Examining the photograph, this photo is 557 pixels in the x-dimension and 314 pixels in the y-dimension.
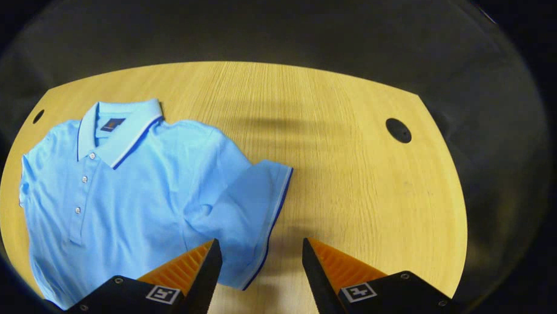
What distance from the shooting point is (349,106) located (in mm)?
271

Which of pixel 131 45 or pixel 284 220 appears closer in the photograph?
pixel 284 220

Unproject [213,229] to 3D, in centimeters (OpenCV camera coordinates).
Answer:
(-5.7, 7.3, 15.5)

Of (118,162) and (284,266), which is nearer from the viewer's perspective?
(284,266)

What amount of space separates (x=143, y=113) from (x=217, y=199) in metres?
0.170

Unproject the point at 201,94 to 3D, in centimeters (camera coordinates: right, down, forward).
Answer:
(-10.7, -10.2, 24.9)

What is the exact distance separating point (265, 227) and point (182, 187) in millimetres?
93

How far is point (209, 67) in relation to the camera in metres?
0.290

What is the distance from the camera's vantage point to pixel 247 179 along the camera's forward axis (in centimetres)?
18.8

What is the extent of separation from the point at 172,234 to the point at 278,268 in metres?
0.103

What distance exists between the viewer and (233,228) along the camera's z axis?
15.8cm

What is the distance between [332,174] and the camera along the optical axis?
0.201m

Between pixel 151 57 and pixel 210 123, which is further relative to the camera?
pixel 151 57

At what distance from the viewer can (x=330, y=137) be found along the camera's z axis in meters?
0.230

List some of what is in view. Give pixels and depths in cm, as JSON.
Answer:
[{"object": "wooden table", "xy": [353, 191], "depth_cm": 19.3}]

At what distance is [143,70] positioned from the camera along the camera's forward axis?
277 millimetres

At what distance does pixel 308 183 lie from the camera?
19.2 centimetres

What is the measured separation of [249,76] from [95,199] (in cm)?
29.7
